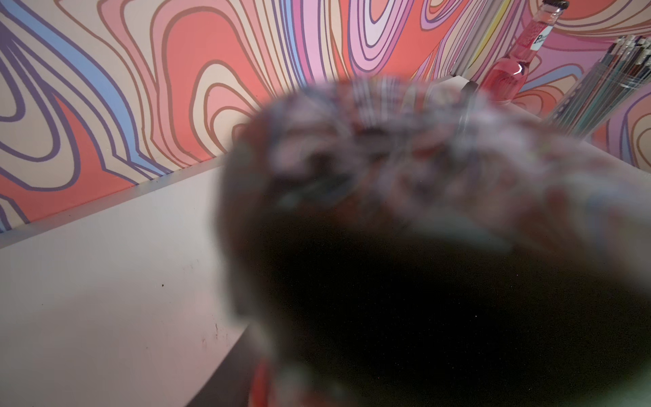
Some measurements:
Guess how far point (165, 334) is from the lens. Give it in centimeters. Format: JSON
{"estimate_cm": 18.5}
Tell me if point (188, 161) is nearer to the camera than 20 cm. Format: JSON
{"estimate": false}
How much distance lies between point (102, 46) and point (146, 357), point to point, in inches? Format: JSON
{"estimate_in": 9.8}
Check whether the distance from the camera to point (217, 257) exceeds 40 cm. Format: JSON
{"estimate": false}
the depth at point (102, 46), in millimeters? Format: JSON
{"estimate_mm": 202}
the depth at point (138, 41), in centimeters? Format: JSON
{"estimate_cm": 21.5}
